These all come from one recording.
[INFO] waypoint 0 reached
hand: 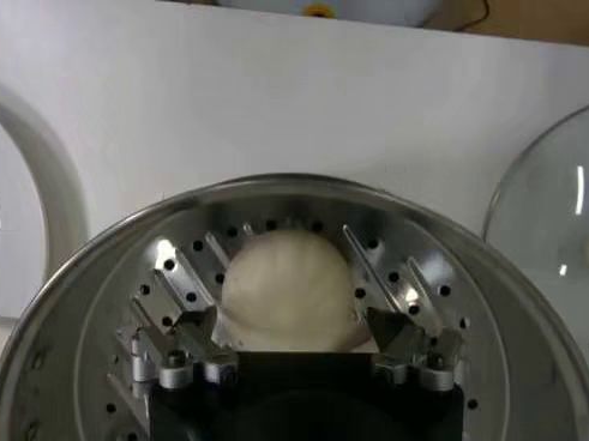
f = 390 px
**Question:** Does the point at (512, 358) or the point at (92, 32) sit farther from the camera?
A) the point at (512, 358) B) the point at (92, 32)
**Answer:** B)

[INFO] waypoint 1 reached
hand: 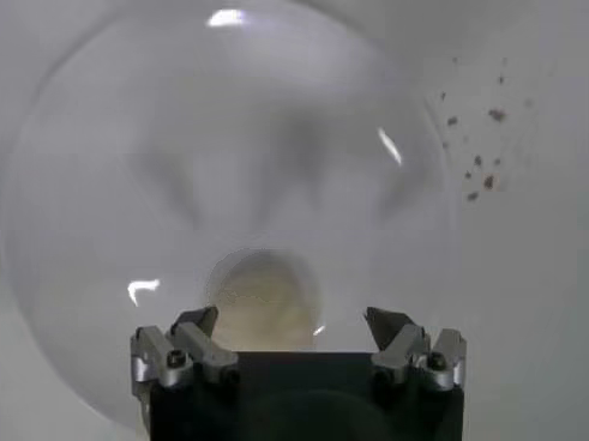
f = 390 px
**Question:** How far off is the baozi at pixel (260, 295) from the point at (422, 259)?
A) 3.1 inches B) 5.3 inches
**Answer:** B)

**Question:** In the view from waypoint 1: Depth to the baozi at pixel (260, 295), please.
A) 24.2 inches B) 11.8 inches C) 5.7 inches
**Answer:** B)

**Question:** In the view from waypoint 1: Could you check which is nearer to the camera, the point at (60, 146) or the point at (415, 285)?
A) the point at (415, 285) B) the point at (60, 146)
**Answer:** B)

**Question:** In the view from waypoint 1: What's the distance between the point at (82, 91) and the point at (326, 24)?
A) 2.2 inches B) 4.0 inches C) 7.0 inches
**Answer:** C)

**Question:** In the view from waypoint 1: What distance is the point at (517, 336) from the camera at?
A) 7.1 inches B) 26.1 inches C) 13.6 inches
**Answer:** C)

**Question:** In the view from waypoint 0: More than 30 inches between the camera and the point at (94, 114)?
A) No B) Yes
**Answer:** A)

